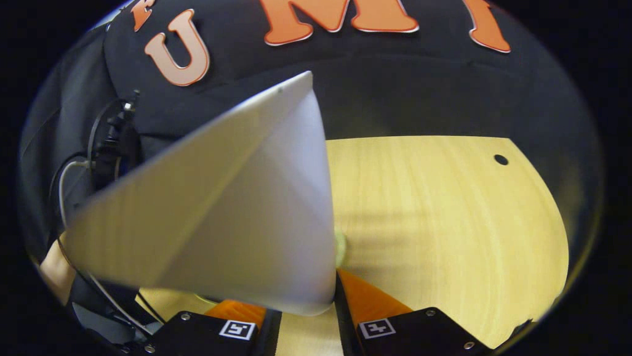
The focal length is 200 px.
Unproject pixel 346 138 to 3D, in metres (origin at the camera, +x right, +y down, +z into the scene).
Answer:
(0.106, -0.152, 0.659)

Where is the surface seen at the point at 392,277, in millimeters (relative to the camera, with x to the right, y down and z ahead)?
(141, 200, 296)

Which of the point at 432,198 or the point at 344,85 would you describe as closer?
the point at 432,198

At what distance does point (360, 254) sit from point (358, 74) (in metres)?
0.474

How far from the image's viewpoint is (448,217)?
1.165 feet

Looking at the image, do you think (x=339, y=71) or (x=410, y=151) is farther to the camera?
(x=410, y=151)

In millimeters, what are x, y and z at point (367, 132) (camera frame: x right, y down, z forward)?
(167, -165, 606)

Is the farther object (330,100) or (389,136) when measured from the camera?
(389,136)

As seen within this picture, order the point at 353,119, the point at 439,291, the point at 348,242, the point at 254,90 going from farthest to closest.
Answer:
the point at 353,119, the point at 254,90, the point at 348,242, the point at 439,291

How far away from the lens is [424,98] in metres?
0.455

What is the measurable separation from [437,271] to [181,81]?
86.6cm

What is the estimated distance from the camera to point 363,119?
1.837 feet

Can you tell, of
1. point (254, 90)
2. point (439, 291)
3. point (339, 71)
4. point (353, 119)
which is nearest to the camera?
point (439, 291)

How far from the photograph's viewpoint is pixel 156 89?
45.9 cm

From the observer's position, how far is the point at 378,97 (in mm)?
483

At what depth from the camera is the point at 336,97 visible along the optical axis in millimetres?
504

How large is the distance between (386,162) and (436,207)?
206mm

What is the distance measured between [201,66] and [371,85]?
0.482m

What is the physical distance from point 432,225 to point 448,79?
42.9 cm

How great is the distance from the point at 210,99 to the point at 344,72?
0.415 m

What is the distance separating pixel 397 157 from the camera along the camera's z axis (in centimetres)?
53.8

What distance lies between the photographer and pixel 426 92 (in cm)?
43.4

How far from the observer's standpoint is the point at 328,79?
457 mm
